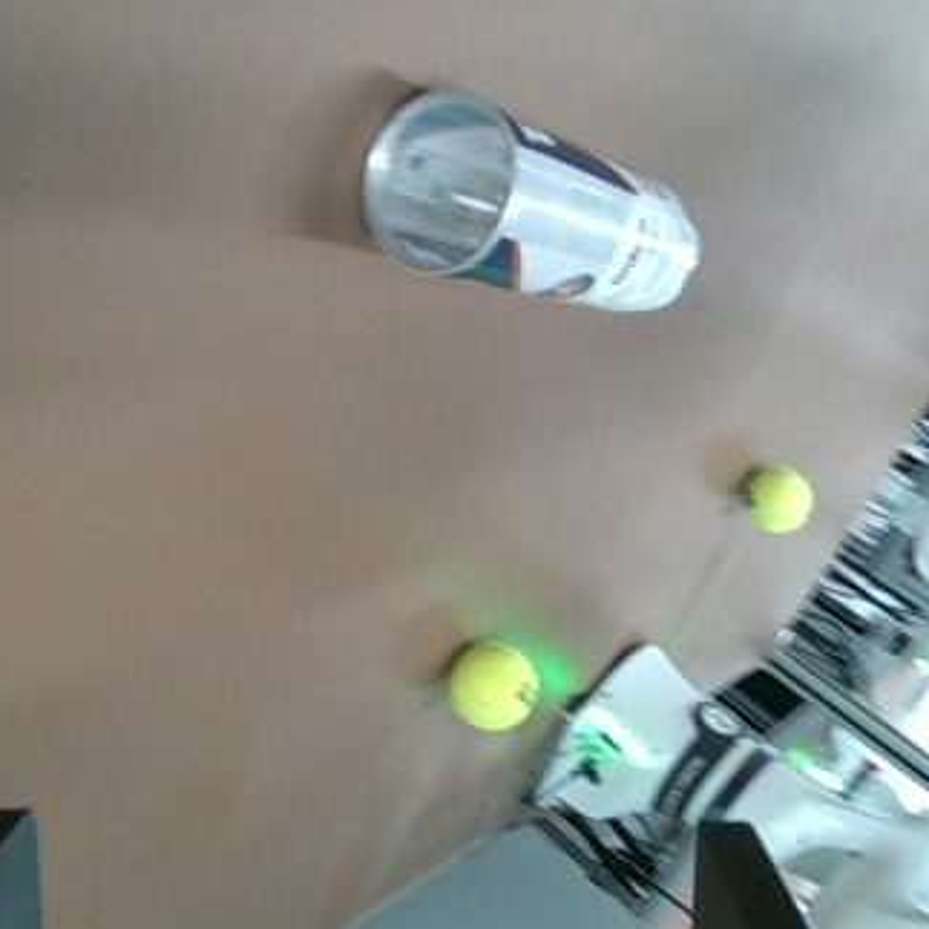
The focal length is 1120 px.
If this photo were printed on clear film and viewed from the front, would the can seen at 476,197 be on the right or left of the tennis ball seen at 778,493? Left
Sweeping the tennis ball seen at 778,493 away from the can seen at 476,197 means moving it which way in the image, left or right? Right
Does `assert z(the can seen at 476,197) <= z(the tennis ball seen at 778,493)` pass, with z the distance along the camera's optical axis? Yes
